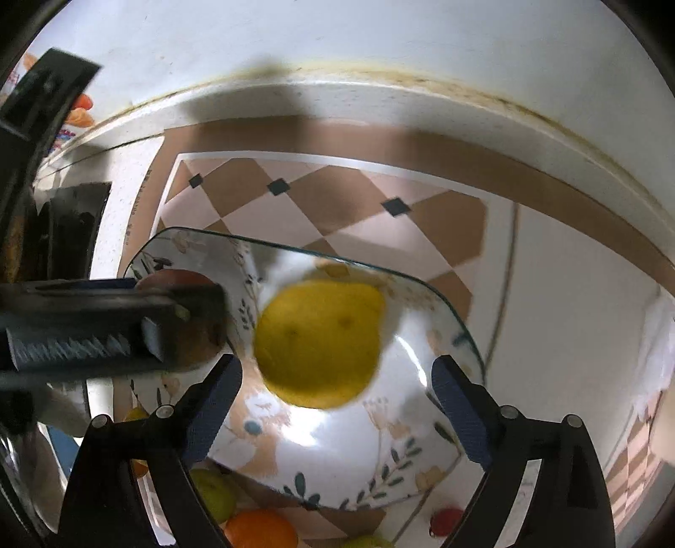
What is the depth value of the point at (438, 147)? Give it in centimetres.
about 15 centimetres
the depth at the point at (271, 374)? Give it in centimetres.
about 10 centimetres
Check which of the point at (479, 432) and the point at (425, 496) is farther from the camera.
the point at (425, 496)
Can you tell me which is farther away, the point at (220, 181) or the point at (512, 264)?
the point at (220, 181)
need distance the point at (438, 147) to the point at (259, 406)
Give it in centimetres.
about 21 centimetres
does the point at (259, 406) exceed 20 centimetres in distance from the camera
no
